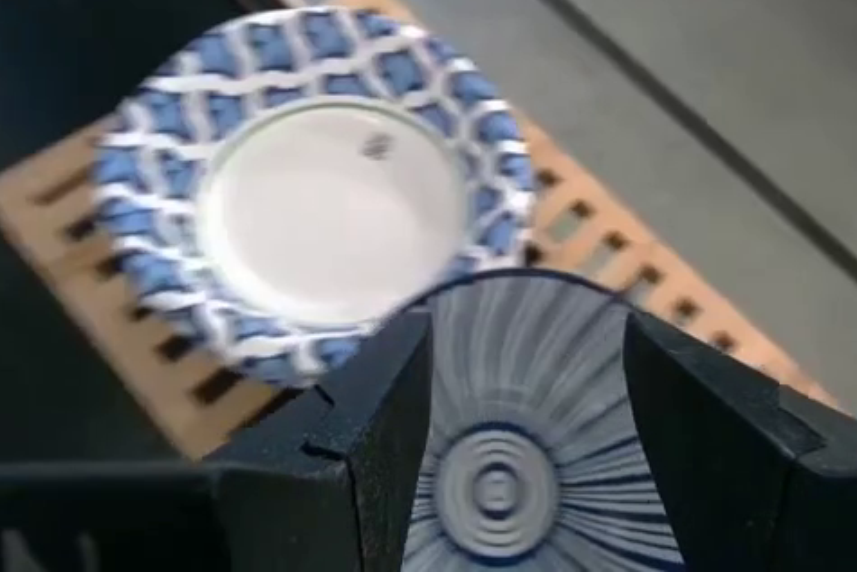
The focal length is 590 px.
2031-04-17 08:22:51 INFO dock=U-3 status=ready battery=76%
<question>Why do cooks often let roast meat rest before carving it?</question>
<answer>Resting helps the meat hold on to its juices, so less runs out when it is cut.</answer>
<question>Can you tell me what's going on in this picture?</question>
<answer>A dark two-jawed gripper is positioned over a round, ridged blue-grey dish, with a blue-and-white patterned plate lying beyond it on a slatted wooden rack.</answer>
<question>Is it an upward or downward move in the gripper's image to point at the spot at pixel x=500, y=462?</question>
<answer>down</answer>
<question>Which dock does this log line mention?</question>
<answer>Dock U-3.</answer>
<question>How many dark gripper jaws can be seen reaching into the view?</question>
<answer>There are two dark gripper jaws.</answer>
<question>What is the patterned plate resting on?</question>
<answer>It is resting on a light wooden rack or board with rows of slots.</answer>
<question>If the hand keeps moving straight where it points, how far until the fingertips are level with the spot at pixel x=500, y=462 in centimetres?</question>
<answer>5.5 cm</answer>
